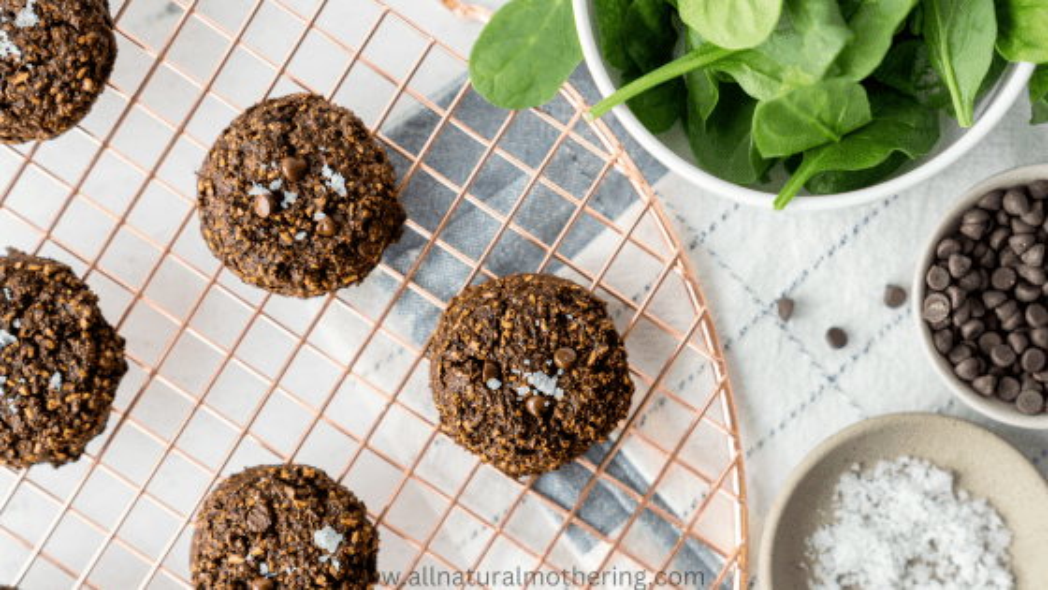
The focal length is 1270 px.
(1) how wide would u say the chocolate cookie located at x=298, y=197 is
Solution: 0.062 meters
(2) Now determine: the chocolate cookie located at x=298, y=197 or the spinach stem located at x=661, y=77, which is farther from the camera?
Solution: the chocolate cookie
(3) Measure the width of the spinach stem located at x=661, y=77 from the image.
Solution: 0.003 meters
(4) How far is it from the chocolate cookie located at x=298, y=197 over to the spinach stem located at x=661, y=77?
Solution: 0.128 meters
